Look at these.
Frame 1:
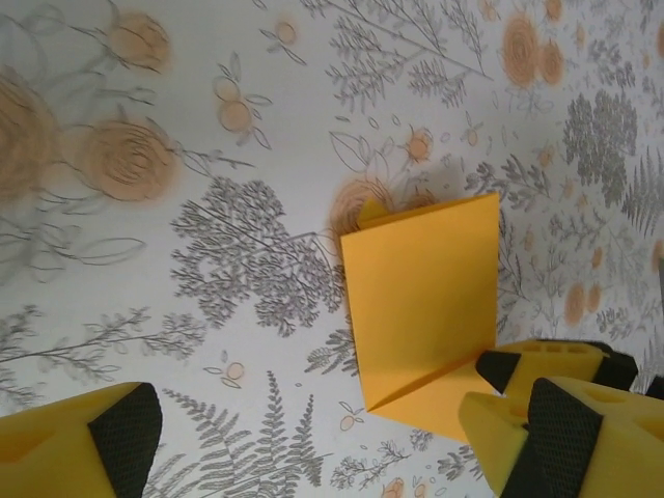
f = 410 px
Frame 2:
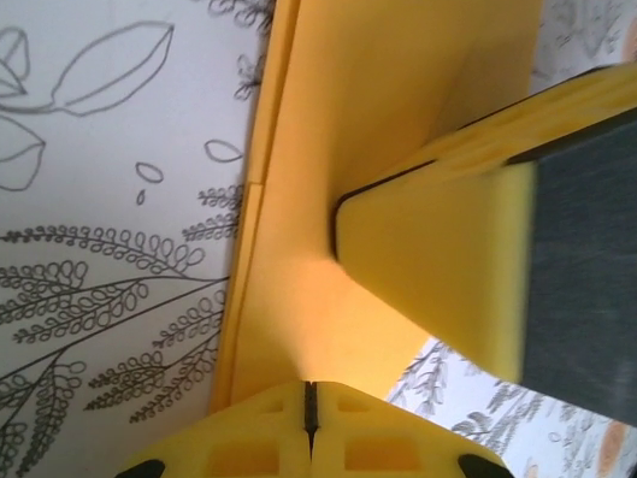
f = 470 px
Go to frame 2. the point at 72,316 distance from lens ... 6.7 cm
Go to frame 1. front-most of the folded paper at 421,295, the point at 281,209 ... the point at 281,209
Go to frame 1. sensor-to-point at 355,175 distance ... 19.4 cm
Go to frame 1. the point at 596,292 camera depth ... 38.2 cm
